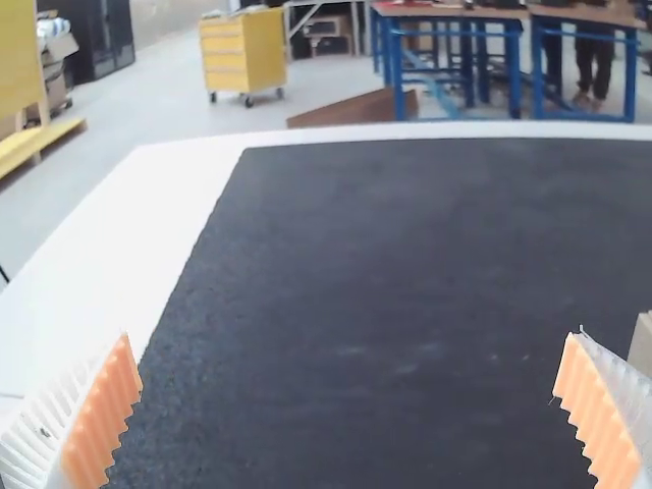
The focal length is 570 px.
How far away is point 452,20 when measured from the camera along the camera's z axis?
8.941 ft

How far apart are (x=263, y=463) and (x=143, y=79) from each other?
725.6cm

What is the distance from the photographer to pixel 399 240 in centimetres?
60.5

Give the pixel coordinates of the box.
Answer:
(644,345)

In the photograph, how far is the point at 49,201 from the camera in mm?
3052

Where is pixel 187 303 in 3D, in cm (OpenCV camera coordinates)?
(-15.5, 4.6, 51.6)

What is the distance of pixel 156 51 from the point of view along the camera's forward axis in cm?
755.3

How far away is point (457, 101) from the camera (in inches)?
162.24

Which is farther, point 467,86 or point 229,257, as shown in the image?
point 467,86

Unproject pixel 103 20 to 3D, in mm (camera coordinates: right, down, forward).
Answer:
(-3371, -3179, 6303)

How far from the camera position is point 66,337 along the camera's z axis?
49.5 centimetres

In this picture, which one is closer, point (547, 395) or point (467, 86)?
point (547, 395)

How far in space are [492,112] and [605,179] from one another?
125.00 inches

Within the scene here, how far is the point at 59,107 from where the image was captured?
208.55 inches

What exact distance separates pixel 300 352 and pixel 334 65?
19.993 feet

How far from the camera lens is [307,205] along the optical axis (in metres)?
0.71

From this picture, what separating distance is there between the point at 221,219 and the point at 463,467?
469 millimetres

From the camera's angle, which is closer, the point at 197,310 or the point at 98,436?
the point at 98,436
